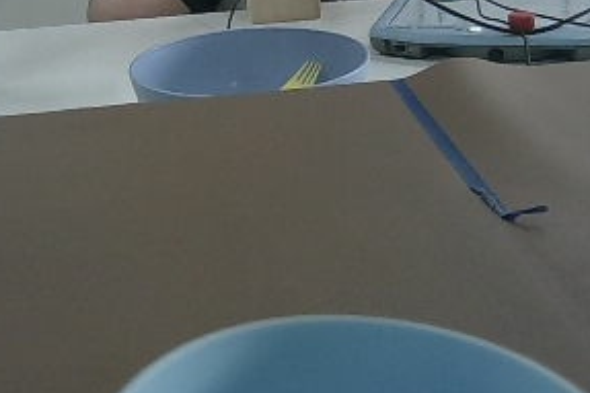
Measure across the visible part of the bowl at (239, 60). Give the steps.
Actual size ~ 19.6 cm
Opposite edges: (129, 72), (367, 49)
Size in the image = sqrt((367 - 129)**2 + (72 - 49)**2) = 239 px
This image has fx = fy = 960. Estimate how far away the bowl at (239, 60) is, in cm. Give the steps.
Depth = focal length * actual size / size in the image = 960 * 19.6 / 239 = 78.7 cm
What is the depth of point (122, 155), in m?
0.589
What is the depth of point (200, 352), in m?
0.193
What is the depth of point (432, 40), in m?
1.052
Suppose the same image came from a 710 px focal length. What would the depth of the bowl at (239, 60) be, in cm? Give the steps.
Depth = focal length * actual size / size in the image = 710 * 19.6 / 239 = 58.2 cm
